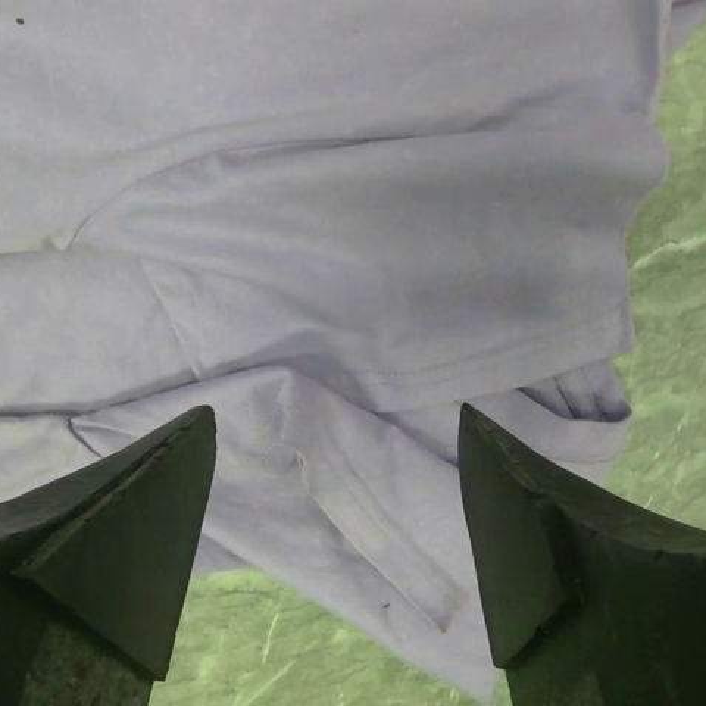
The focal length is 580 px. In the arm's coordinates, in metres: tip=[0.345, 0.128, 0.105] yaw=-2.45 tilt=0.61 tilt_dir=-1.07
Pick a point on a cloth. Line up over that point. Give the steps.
Cloth: at (324, 221)
Going straight down, the gripper lands at: (313, 331)
Gap right in the image ≈ 0.005 m
Gap up in the image ≈ 0.044 m
Image right, in the arm's axes = (cos(yaw), sin(yaw)) = (cos(-2.45), sin(-2.45)) = (-0.770, -0.638)
Image up, in the arm's axes = (-sin(yaw), cos(yaw)) = (0.638, -0.770)
Move = gap right · image right + gap up · image up = 0.005 · (-0.770, -0.638) + 0.044 · (0.638, -0.770) = (0.024, -0.037) m
Goal = tip + move = (0.345, 0.128) + (0.024, -0.037) = (0.369, 0.091) m
Length of the move = √(0.024² + (-0.037)²) = 0.044 m
Lined up before moving (within 0.02 m)? 0.044 ≥ 0.02, so no
